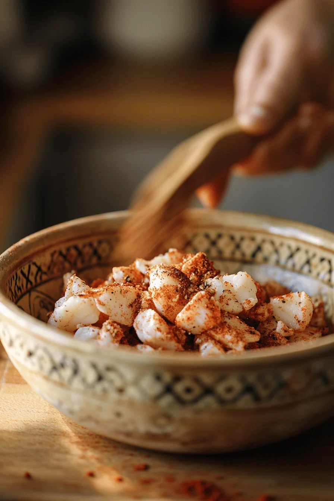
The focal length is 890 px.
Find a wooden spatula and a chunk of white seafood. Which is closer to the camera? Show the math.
Wooden spatula: at (177, 187), depth ≈ 54.7 cm
Chunk of white seafood: at (169, 290), depth ≈ 47.2 cm
Depths: 47.2 < 54.7
Closer to the camera: chunk of white seafood
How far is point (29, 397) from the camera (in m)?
0.491
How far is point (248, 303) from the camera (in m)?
0.480
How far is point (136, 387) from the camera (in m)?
0.415
